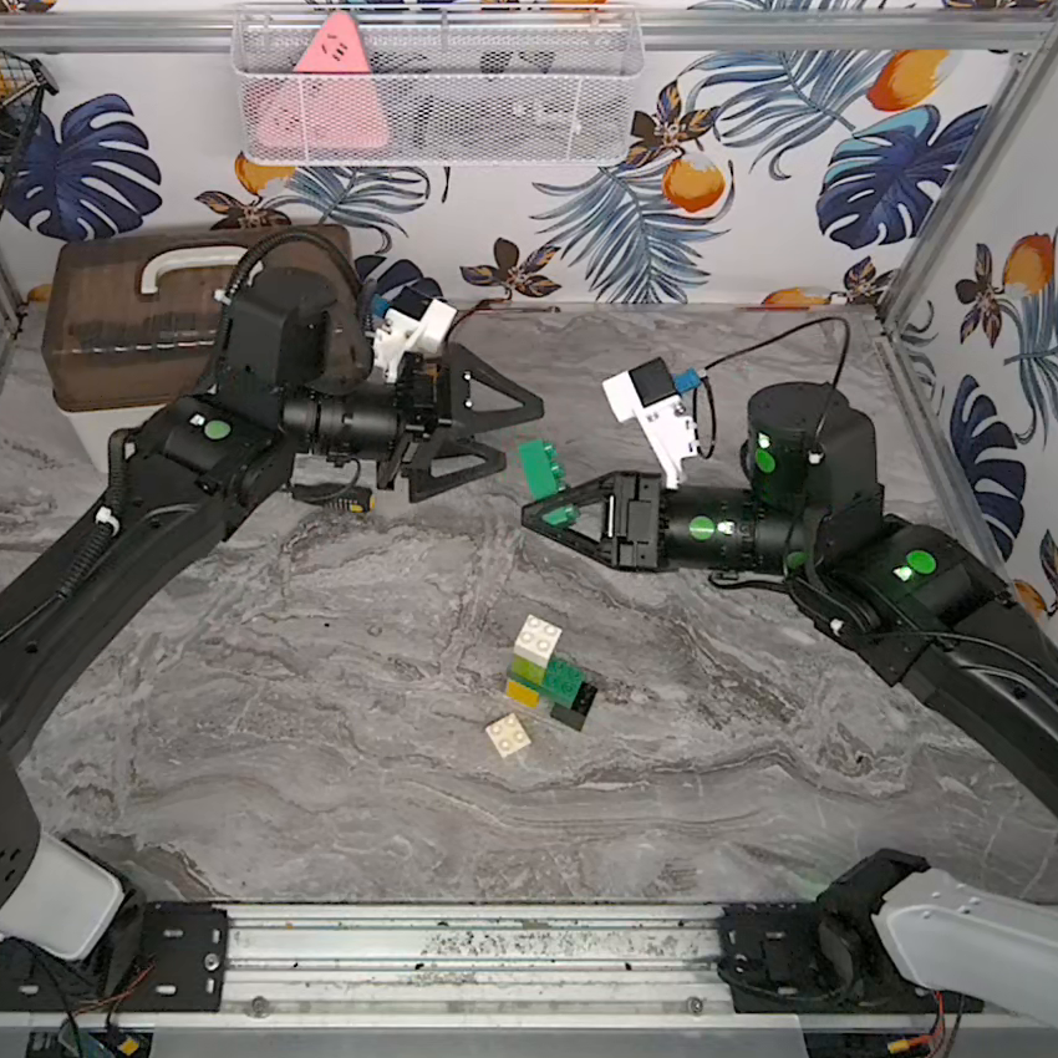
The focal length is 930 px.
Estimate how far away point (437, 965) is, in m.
0.769
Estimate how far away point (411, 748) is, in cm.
87.4
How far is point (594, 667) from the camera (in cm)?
92.2
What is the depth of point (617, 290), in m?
1.256
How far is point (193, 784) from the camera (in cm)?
85.8
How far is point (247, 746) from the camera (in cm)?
87.8
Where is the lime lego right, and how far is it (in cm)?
(563, 680), 85.4 cm
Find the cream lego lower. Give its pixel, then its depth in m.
(508, 736), 0.860 m
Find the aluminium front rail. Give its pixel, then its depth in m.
(293, 967), 0.771 m
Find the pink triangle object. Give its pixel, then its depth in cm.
(330, 92), 93.4 cm
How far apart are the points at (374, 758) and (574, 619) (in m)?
0.250
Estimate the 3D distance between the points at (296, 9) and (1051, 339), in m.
0.851
